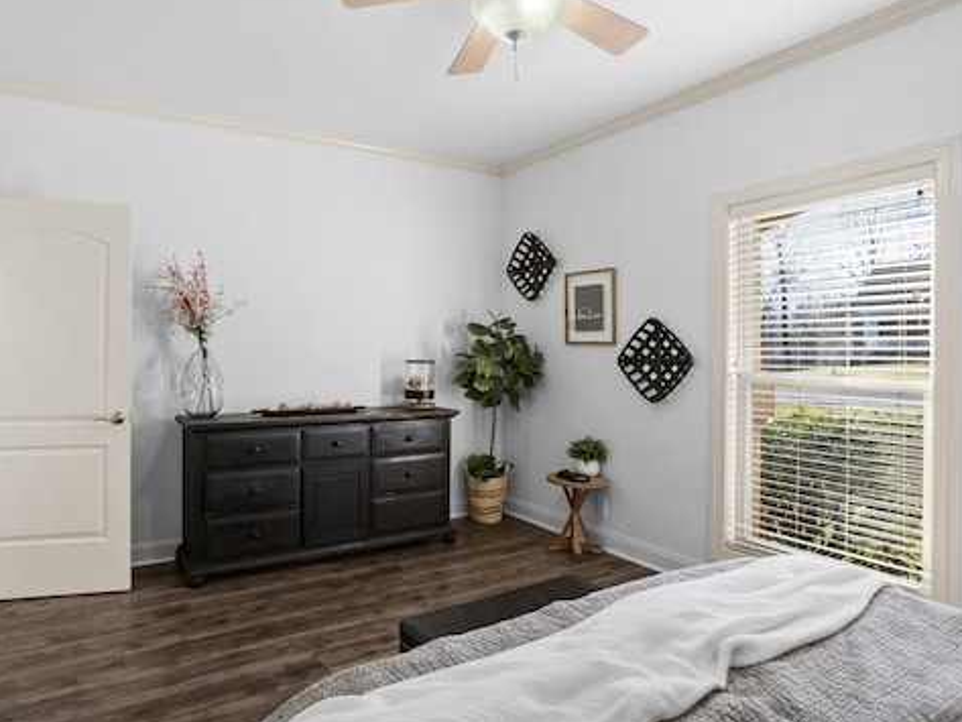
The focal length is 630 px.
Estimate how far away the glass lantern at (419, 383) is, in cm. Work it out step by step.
Edge pixels: (419, 358), (419, 408)
Actual size ≈ 35.1 cm
Apparent size = 408 - 358 = 50 px
Distance from the camera = focal length * actual size / apparent size = 630 * 35.1 / 50 = 442.3 cm
